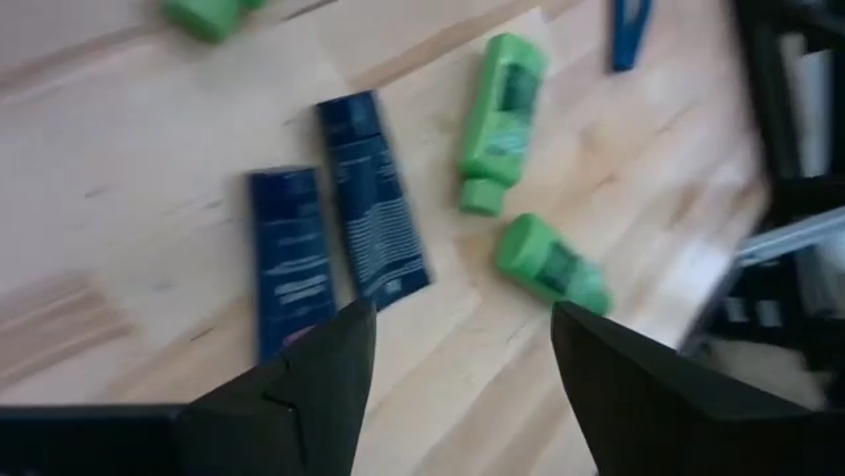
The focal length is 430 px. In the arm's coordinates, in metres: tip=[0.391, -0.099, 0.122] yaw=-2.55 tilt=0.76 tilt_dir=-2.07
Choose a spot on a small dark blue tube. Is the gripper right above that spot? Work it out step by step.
Small dark blue tube: at (295, 299)
Going straight down, the gripper lands at: (314, 284)
Error right in the image ≈ -0.007 m
Error up in the image ≈ -0.005 m
Image right, in the arm's axes = (cos(yaw), sin(yaw)) = (cos(-2.55), sin(-2.55)) = (-0.830, -0.558)
Image up, in the arm's axes = (-sin(yaw), cos(yaw)) = (0.558, -0.830)
Move = error right * image right + error up * image up = -0.007 * (-0.830, -0.558) + (-0.005) * (0.558, -0.830) = (0.003, 0.008) m
Goal = tip + move = (0.391, -0.099) + (0.003, 0.008) = (0.394, -0.091) m
Length of the move = sqrt(0.003^2 + 0.008^2) = 0.009 m
Lined up (within 0.02 m)? 0.009 < 0.02, so yes
